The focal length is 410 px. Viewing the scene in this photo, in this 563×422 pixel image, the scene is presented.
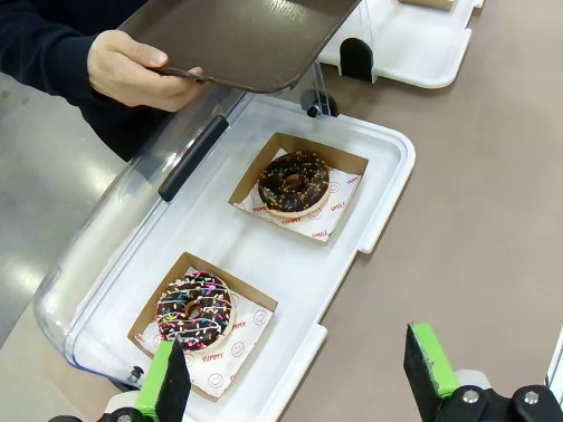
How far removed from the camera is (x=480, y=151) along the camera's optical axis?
1.698ft

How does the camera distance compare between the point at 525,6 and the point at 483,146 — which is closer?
the point at 483,146

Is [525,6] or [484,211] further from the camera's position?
[525,6]

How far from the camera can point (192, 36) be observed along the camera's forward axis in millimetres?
463

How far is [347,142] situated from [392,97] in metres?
0.126

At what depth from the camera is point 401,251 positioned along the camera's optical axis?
47.0 centimetres

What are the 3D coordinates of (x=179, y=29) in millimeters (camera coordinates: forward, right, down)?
(479, -133, -236)

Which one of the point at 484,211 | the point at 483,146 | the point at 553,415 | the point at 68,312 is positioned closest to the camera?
the point at 553,415

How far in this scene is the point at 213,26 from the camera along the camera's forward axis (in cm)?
46.2

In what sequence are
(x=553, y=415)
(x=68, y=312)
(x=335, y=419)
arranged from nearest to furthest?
(x=553, y=415) < (x=68, y=312) < (x=335, y=419)

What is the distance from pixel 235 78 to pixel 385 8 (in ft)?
1.559

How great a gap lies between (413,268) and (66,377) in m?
0.482

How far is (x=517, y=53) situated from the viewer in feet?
1.969

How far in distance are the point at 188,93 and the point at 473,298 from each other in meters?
0.395

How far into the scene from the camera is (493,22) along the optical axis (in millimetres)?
650

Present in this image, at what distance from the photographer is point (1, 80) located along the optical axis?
289.7cm

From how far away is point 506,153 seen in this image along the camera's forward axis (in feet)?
1.662

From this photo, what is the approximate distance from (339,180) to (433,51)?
1.047 ft

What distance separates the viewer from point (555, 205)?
45.2 cm

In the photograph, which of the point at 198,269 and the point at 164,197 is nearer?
the point at 164,197

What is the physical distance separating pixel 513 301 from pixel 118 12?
0.720 metres

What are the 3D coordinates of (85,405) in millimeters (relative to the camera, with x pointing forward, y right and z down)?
(445, -259, 255)

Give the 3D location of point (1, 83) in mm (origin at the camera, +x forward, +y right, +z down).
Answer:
(2872, -2496, -1149)
